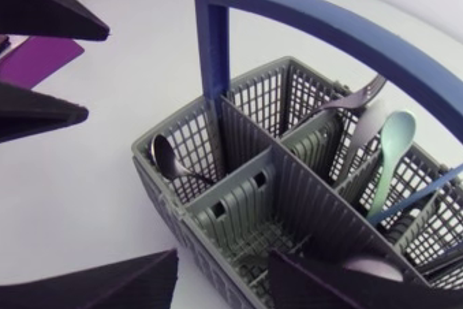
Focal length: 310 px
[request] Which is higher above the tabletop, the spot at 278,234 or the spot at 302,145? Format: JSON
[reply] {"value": "spot at 302,145"}
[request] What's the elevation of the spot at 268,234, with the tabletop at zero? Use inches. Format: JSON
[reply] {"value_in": 1.1}
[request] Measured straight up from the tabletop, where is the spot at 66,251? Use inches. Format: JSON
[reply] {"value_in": 0.0}
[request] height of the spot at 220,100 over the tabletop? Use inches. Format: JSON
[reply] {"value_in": 4.6}
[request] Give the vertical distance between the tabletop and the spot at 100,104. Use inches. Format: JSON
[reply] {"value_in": 0.0}
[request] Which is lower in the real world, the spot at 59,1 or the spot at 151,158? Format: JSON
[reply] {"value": "spot at 151,158"}
